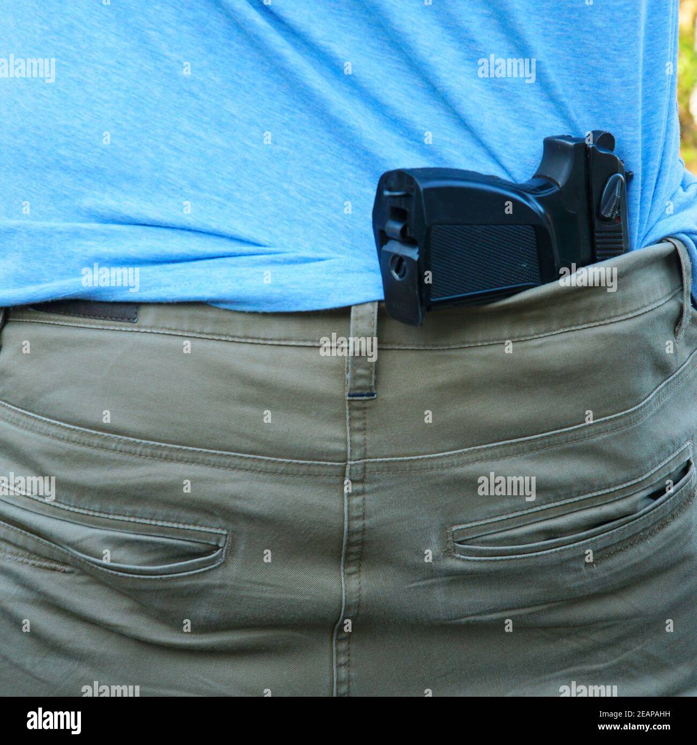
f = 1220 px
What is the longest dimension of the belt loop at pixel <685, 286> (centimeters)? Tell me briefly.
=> close to 5.2 centimeters
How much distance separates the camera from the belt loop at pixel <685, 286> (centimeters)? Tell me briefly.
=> Looks like 64.8 centimeters.
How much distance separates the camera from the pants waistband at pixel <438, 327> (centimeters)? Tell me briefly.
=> It's about 60.8 centimeters away.
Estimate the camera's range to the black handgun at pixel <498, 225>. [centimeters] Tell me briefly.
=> About 60.2 centimeters.
